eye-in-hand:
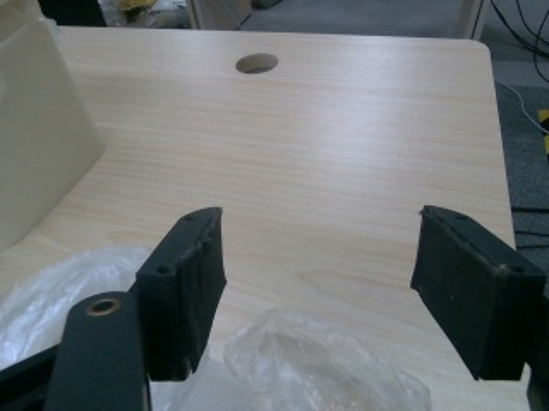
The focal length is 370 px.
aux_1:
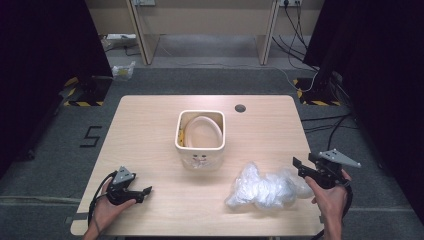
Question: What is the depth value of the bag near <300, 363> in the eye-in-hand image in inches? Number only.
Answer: 7.9

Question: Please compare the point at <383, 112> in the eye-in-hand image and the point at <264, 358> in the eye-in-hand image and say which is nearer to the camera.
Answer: point at <264, 358> in the eye-in-hand image

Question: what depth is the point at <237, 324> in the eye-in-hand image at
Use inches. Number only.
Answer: 8.7

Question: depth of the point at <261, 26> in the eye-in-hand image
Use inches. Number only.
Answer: 81.9

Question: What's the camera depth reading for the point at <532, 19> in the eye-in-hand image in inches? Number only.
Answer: 72.9

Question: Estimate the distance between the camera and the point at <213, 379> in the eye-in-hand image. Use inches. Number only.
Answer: 7.9

